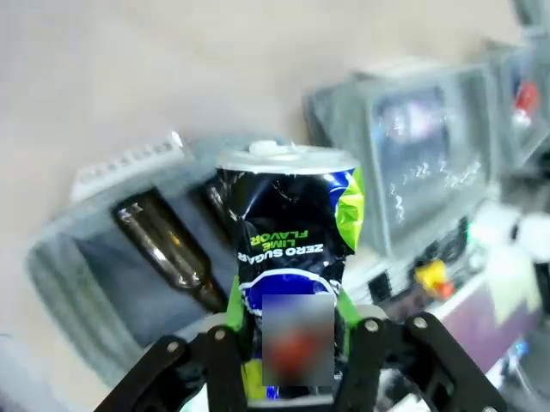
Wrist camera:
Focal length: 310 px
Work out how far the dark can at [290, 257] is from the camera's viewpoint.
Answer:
10.7 cm
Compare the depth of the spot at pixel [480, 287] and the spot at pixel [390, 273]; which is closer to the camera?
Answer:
the spot at pixel [390, 273]
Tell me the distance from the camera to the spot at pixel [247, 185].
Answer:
10.3 cm
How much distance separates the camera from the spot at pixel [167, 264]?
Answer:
29.4 cm
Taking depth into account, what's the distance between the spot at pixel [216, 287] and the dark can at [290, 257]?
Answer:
24.3 cm
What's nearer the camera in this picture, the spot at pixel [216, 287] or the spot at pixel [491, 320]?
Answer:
the spot at pixel [216, 287]
